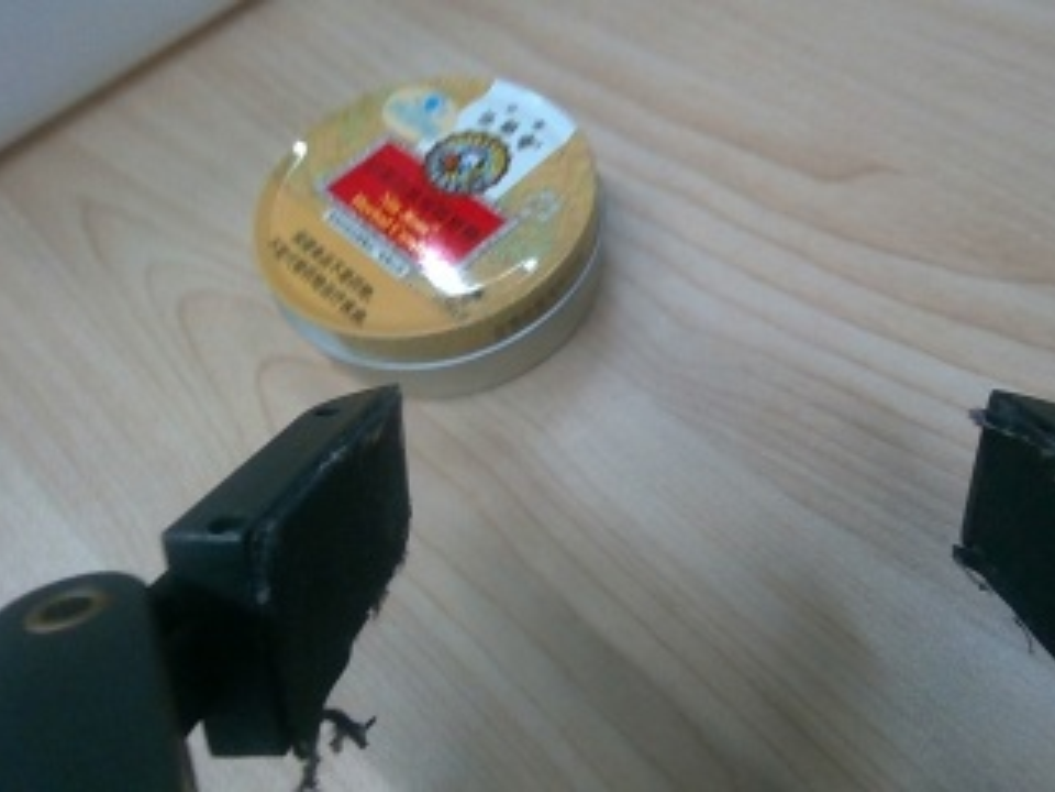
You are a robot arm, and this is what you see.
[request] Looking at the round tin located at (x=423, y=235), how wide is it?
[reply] 0.068m
